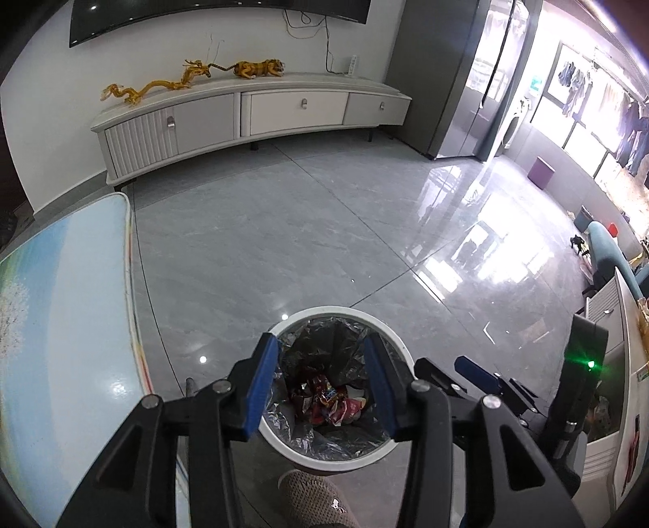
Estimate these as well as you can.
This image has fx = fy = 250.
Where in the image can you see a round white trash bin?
(365, 321)
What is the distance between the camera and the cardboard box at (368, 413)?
I don't see the cardboard box anywhere in the frame.
